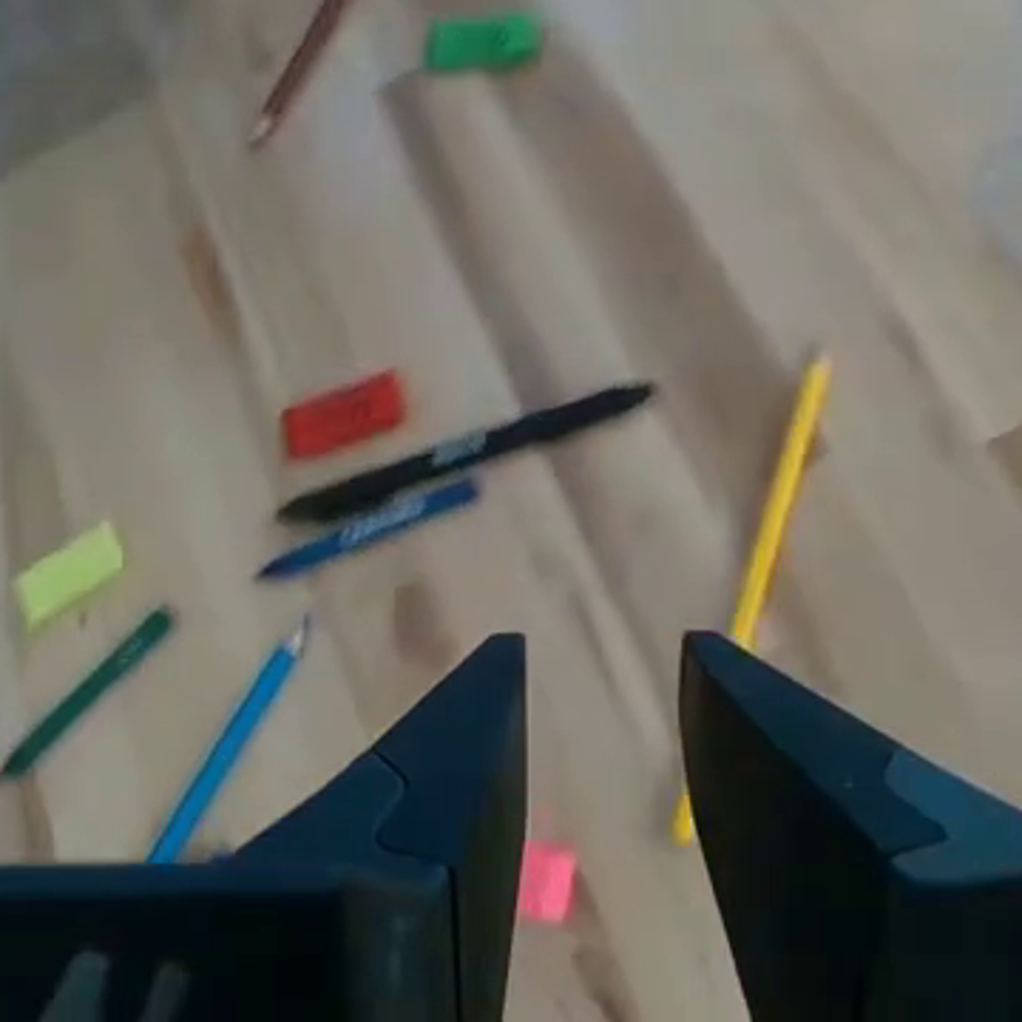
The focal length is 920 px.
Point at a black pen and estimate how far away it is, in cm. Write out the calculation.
Position in the image: (322, 506)
Edge pixels: (286, 518), (652, 386)
Span in pixels = √((652 - 286)² + (518 - 386)²) = 389 px
True span ≈ 14.4 cm
Depth = focal length × true span / span in pixels = 920 × 14.4 / 389 = 34.1 cm
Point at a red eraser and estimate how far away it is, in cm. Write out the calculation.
Position in the image: (342, 415)
Edge pixels: (285, 437), (400, 396)
Span in pixels = √((400 - 285)² + (437 - 396)²) = 122 px
True span ≈ 4.8 cm
Depth = focal length × true span / span in pixels = 920 × 4.8 / 122 = 36.2 cm
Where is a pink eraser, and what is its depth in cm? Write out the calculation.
Position in the image: (549, 861)
Edge pixels: (540, 922), (552, 843)
Span in pixels = √((552 - 540)² + (922 - 843)²) = 80 px
True span ≈ 2.4 cm
Depth = focal length × true span / span in pixels = 920 × 2.4 / 80 = 27.6 cm
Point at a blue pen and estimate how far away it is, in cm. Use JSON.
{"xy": [285, 657], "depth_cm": 33.3}
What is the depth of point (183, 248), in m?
0.397
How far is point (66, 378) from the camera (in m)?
0.391
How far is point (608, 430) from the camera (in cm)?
33.3
